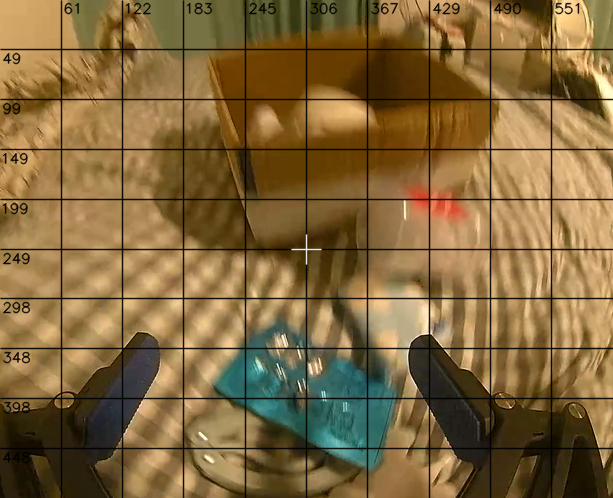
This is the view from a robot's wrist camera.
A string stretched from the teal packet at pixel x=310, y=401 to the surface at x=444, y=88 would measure 0.294 m.
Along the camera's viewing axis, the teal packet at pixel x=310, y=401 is 0.148 m out.
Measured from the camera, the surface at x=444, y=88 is 0.249 m away.
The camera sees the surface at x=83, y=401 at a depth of 0.057 m.
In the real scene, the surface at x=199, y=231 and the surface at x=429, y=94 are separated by 0.268 m, point to point.
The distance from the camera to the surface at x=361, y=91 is 0.343 m.
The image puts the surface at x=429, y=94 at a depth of 0.274 m.
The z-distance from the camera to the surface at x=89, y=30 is 0.488 m.
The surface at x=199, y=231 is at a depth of 0.234 m.
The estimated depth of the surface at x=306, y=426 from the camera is 0.134 m.
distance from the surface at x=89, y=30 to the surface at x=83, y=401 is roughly 0.912 m
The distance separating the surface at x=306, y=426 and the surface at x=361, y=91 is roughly 0.362 m.
